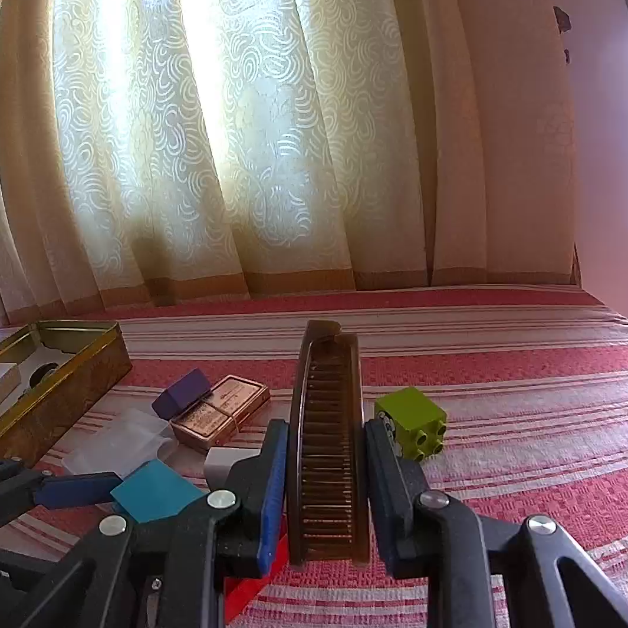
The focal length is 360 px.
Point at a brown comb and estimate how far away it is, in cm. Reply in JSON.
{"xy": [326, 498], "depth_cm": 10.0}
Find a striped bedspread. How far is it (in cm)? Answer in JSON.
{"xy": [572, 418], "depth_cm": 22.6}
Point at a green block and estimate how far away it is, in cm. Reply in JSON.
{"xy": [415, 424], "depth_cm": 20.4}
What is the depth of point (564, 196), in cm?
40.7
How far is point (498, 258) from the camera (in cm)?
46.7
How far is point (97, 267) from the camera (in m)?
0.477
